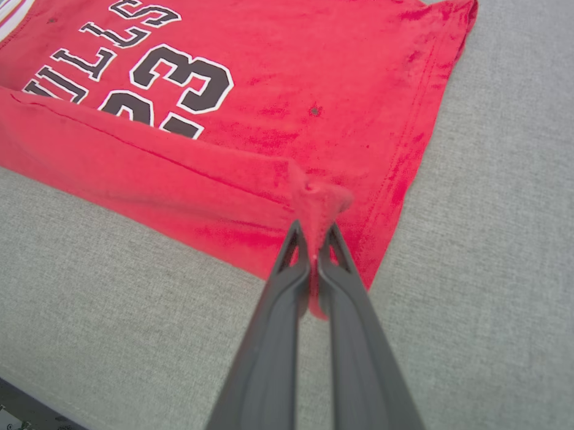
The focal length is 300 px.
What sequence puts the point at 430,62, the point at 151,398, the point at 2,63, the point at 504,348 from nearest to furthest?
the point at 504,348, the point at 151,398, the point at 430,62, the point at 2,63

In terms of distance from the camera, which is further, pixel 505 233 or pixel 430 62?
pixel 430 62

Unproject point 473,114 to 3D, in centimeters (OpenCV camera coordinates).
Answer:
(13.0, -7.0, 19.9)

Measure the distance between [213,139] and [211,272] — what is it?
88 mm

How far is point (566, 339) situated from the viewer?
0.152m

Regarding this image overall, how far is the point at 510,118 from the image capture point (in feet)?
0.643

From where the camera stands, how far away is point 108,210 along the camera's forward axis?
0.680 ft

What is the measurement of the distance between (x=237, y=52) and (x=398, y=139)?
143mm

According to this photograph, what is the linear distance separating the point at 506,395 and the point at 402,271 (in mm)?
84

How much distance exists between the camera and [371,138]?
0.196m

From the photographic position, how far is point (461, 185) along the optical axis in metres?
0.183

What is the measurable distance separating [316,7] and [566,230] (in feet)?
0.823

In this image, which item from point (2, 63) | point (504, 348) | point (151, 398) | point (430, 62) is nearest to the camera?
point (504, 348)

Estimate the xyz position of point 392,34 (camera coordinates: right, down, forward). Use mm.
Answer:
(82, -142, 226)

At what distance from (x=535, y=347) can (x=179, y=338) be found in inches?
7.96

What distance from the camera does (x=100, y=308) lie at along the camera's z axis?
194 mm

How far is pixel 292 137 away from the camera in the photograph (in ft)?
0.663

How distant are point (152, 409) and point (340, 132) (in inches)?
8.13

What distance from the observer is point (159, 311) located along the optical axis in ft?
0.612

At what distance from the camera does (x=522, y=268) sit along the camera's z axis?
16.5cm

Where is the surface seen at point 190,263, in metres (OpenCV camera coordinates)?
(-0.059, 0.030, 0.190)

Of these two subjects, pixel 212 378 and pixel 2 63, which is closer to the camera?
pixel 212 378

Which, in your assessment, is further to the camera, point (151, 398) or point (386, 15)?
point (386, 15)
